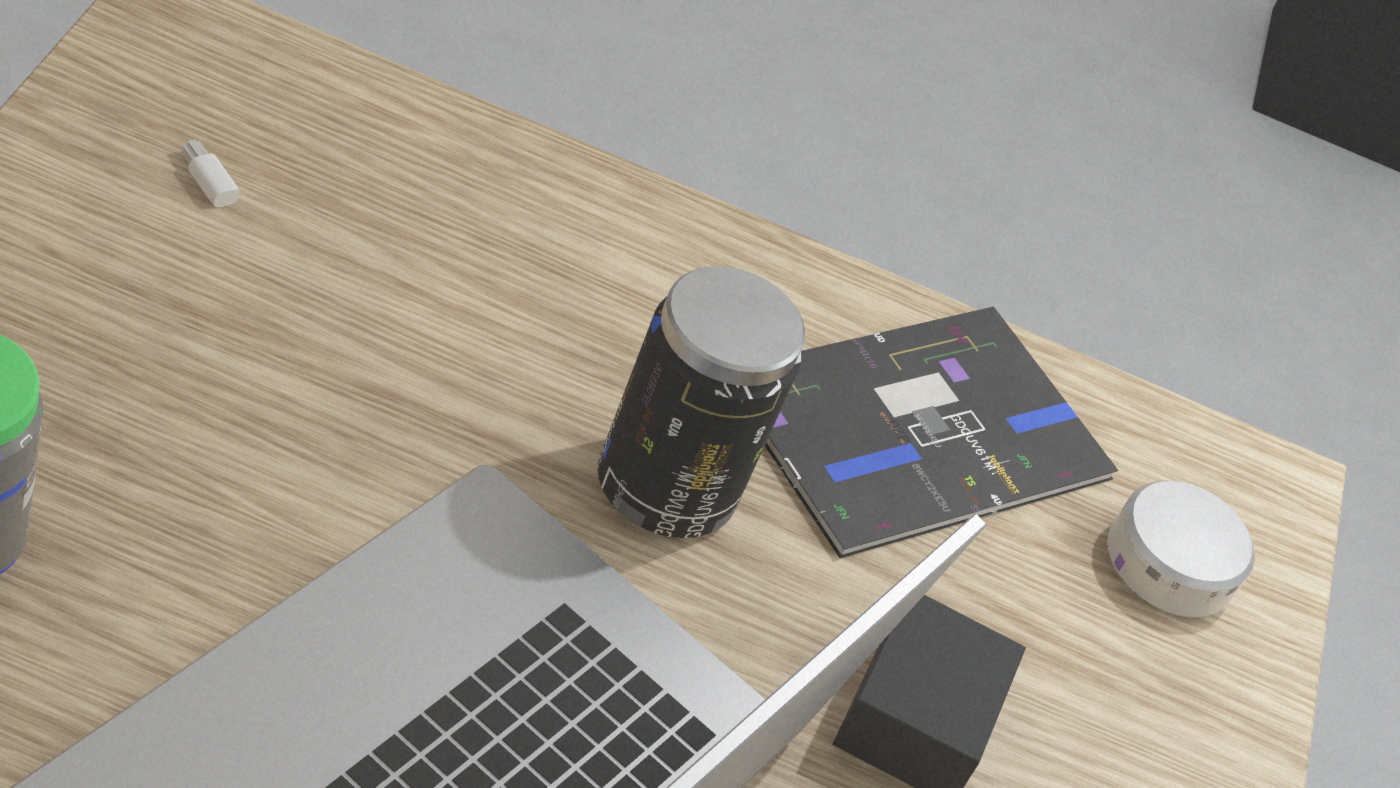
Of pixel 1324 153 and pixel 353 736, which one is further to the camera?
pixel 1324 153

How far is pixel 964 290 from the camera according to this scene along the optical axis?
8.295 feet

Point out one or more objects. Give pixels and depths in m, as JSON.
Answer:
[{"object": "book", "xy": [927, 432], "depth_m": 1.470}, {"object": "jar", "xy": [701, 401], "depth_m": 1.278}]

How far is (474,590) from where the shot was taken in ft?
4.217

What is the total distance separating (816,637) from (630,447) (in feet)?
0.496

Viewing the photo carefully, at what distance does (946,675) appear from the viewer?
4.249 ft

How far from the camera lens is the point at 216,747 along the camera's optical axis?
1.175 m

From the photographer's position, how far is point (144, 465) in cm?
129.5

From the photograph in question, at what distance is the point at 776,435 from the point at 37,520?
0.435m

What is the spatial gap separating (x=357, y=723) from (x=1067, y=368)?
0.575 metres

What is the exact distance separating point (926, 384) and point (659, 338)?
27.0cm

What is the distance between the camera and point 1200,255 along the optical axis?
268.3 cm

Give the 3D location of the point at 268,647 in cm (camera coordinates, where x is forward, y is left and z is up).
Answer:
(122.3, 22.2, -13.0)

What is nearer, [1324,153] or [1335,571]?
[1335,571]

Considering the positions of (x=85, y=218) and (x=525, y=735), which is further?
(x=85, y=218)

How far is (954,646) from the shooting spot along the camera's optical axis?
1311 millimetres

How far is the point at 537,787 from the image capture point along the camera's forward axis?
3.971ft

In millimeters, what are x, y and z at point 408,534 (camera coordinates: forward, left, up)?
(1298, 159, -77)
